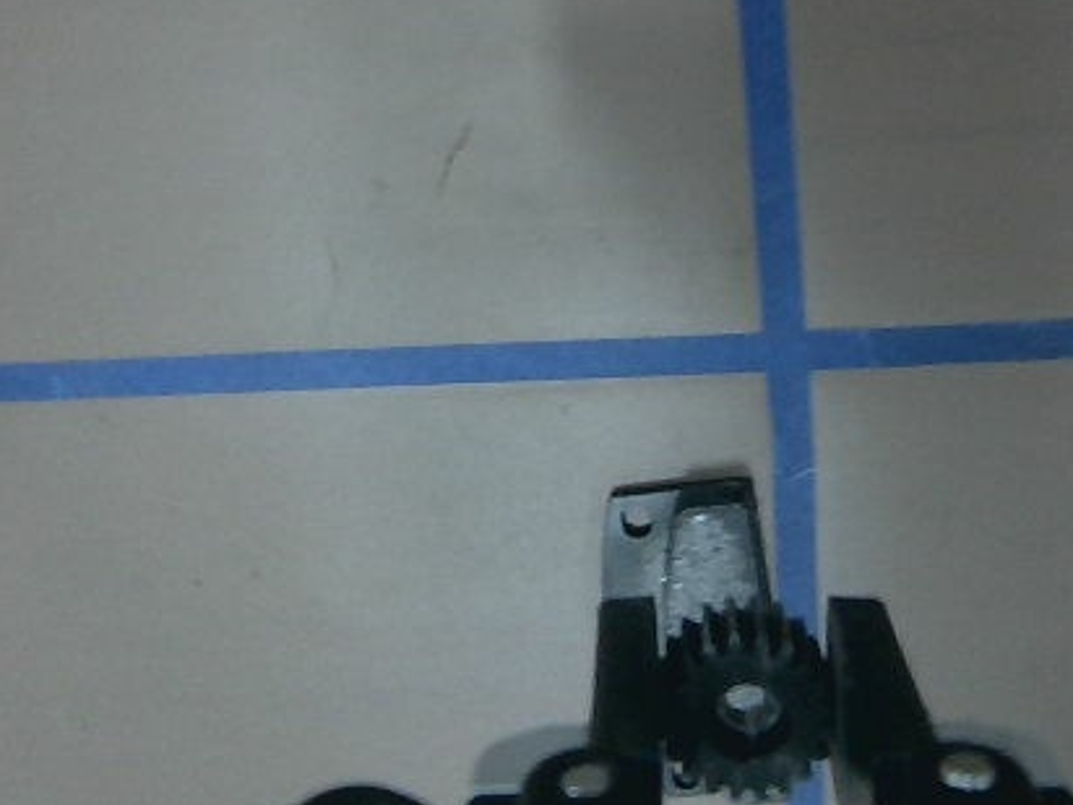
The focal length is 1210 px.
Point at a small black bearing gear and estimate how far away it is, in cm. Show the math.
Location: (740, 665)
Edge pixels: (745, 608), (751, 801)
Size in pixels = sqrt((751 - 745)^2 + (801 - 608)^2) = 193 px
True size ≈ 2.3 cm
Distance = focal length * true size / size in pixels = 1210 * 2.3 / 193 = 14.4 cm
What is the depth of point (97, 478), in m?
0.29
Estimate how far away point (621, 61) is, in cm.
25.9
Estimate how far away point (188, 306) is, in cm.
27.8
